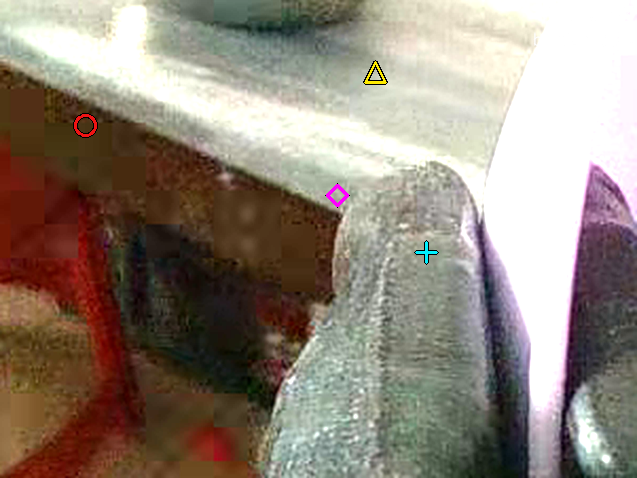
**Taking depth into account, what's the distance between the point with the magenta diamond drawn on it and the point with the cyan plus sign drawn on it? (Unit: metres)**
Estimated: 0.232 m.

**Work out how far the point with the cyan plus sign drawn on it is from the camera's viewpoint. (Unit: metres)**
About 0.071 m from the camera.

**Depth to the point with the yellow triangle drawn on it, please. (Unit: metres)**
0.360 m, roughly.

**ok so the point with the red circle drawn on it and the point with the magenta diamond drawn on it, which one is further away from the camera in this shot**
The point with the red circle drawn on it is more distant.

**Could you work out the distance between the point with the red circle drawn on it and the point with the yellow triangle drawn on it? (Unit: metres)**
It's about 0.120 m.

